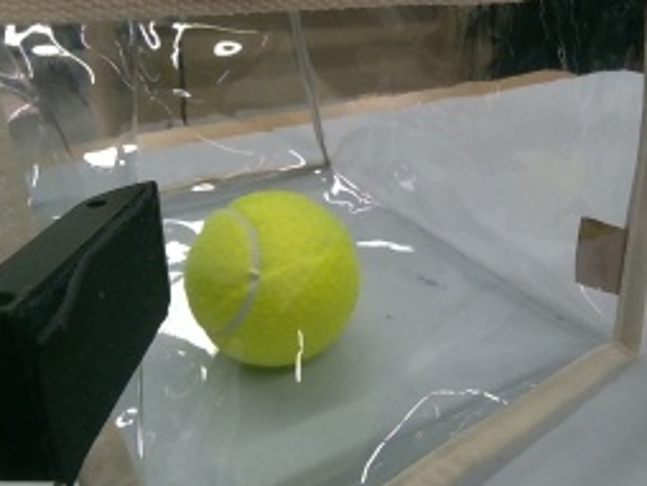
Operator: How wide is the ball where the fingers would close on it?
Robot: 6.7 cm
